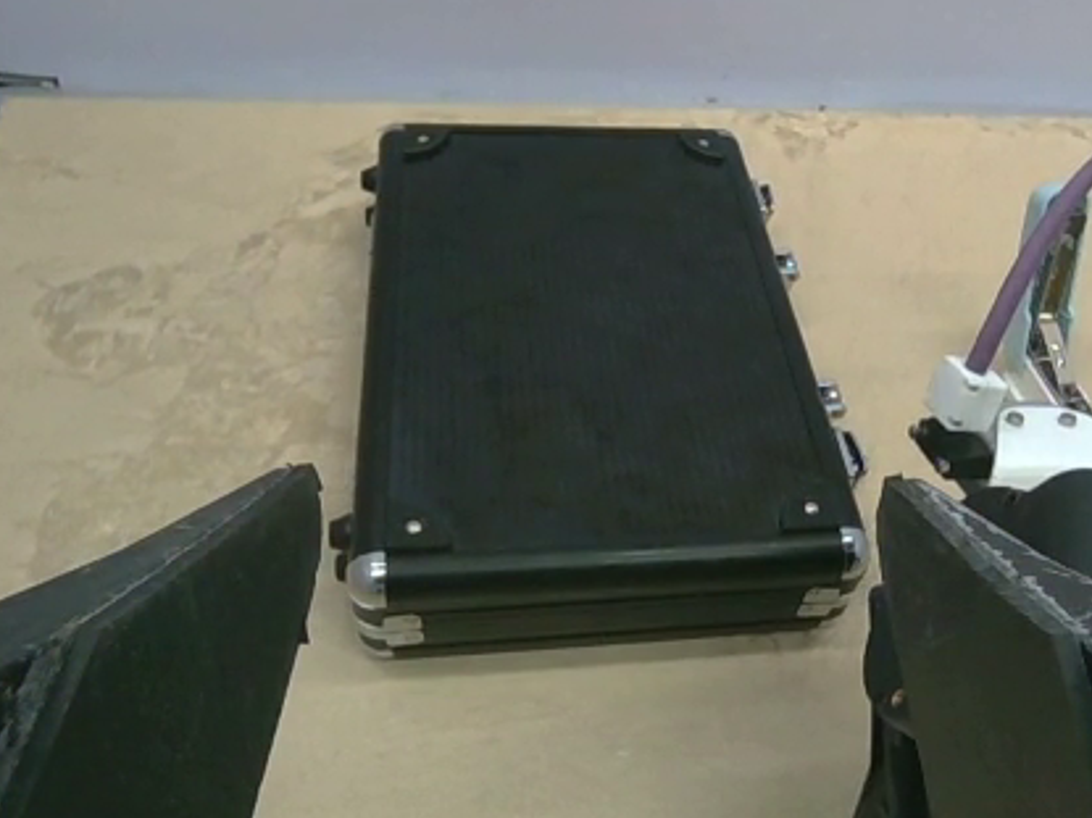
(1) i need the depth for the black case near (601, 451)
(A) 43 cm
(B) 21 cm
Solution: (A) 43 cm
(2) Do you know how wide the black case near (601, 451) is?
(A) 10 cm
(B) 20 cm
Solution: (B) 20 cm
